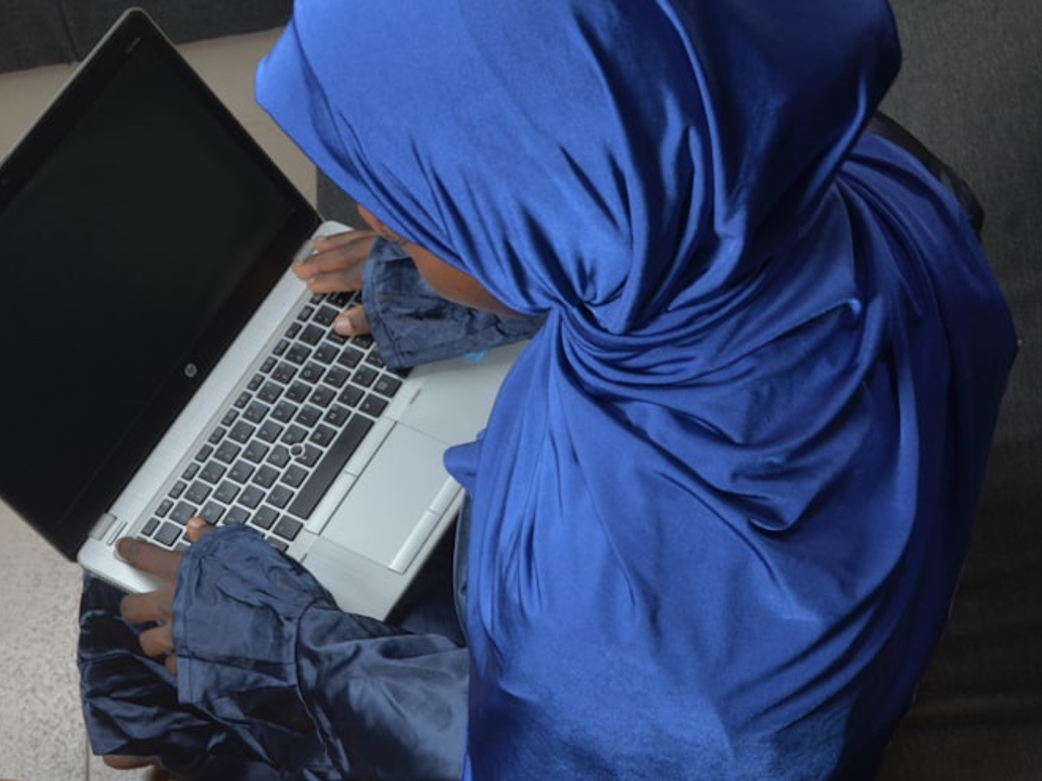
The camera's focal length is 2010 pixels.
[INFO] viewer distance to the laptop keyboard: 1.59m
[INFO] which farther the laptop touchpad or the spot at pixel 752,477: the laptop touchpad
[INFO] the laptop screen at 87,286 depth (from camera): 1.50m
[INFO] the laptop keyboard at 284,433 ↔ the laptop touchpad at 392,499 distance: 0.11m
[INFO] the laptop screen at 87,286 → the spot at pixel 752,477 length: 0.58m
